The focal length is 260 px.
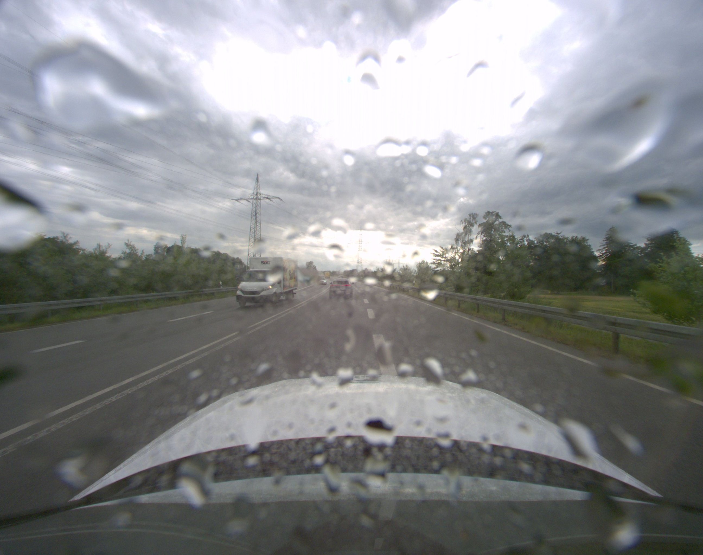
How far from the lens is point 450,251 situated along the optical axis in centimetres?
2900

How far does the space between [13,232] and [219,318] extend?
11.6m

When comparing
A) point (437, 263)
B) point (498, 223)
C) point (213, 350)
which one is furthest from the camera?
point (498, 223)

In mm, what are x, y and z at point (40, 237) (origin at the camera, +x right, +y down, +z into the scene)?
(-16199, -1961, 13479)

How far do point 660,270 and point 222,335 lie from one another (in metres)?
14.6

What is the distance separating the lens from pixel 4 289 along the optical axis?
12048mm

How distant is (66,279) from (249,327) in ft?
42.1

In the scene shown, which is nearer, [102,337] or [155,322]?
[102,337]

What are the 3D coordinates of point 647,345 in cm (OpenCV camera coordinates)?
(520, 123, 470)

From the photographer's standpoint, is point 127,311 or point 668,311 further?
point 127,311

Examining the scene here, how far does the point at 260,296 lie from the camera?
15.4 meters

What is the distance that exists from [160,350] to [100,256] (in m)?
18.5

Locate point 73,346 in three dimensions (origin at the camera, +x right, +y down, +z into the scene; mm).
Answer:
(-6674, 1641, 6209)

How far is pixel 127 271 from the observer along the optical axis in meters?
20.1

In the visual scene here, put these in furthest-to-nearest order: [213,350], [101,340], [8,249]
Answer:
[8,249], [101,340], [213,350]

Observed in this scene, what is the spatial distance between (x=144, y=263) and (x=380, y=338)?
853 inches

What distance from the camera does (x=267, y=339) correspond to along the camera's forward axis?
6.52 m

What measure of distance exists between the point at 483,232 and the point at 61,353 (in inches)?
2493

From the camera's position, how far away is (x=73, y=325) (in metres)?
9.40

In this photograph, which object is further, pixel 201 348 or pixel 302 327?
pixel 302 327

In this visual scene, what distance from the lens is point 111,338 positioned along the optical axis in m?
7.15

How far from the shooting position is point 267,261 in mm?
17684

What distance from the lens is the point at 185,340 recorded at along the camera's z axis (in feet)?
22.0
